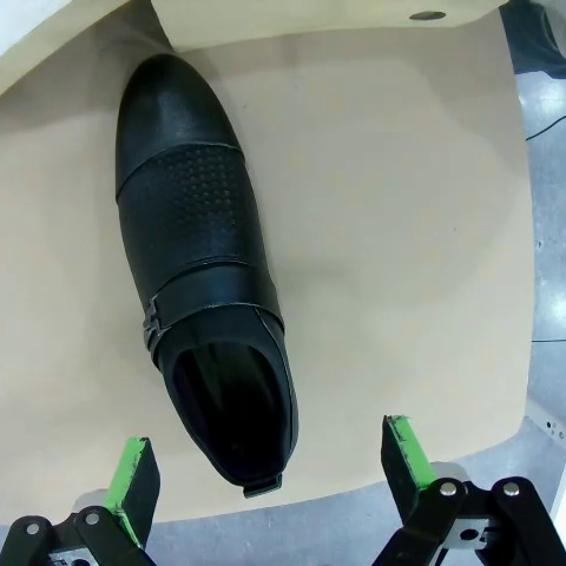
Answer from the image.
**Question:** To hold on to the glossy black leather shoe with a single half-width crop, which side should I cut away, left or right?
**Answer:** Right.

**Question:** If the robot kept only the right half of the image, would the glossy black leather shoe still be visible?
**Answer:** No.

